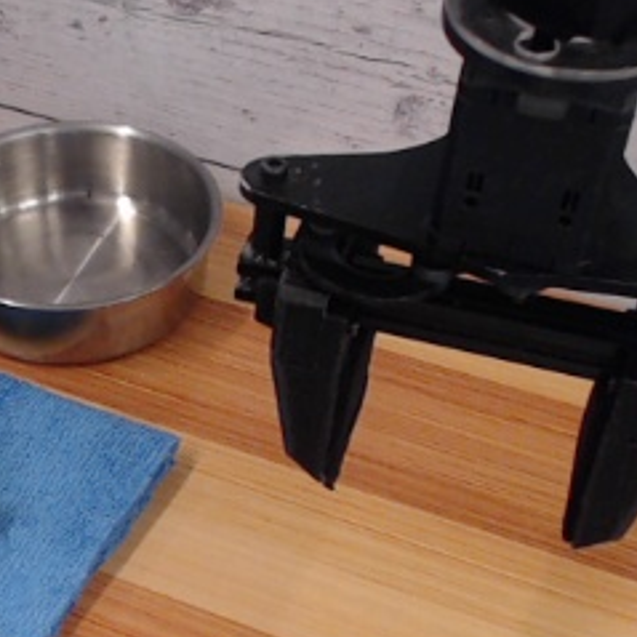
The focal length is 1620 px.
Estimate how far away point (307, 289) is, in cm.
30.3
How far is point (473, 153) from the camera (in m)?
0.27
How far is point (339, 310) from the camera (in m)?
0.30
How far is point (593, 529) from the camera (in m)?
0.32
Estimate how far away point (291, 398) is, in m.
0.32
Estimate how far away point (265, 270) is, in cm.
31.3
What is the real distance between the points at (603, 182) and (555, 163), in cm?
0.8
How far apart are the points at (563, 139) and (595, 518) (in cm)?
8.5
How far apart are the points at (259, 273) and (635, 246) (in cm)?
7.0
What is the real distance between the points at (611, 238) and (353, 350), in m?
0.05
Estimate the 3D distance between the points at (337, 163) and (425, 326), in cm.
3.5
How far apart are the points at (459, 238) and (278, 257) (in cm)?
4.1
